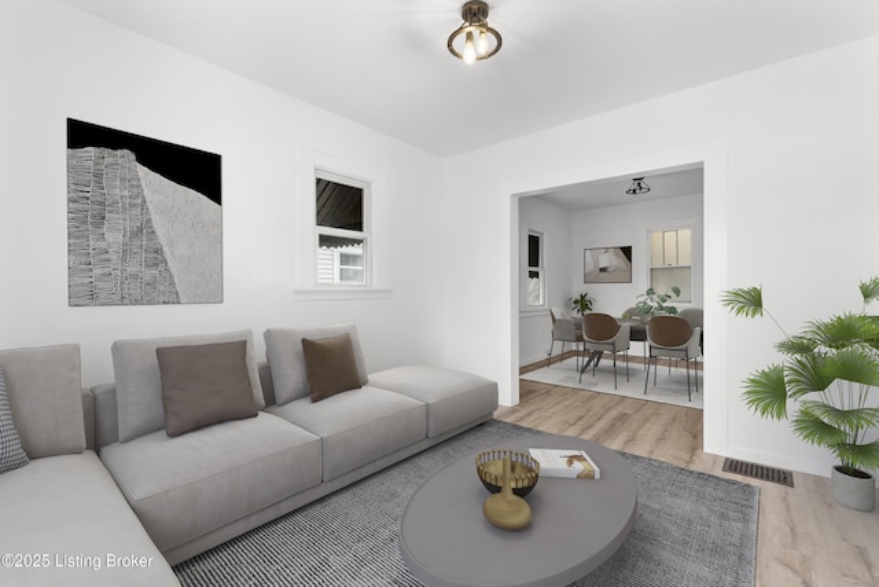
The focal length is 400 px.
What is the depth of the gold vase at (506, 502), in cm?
141.7
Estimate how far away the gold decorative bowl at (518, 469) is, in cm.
154.8
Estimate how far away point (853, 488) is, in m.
2.221
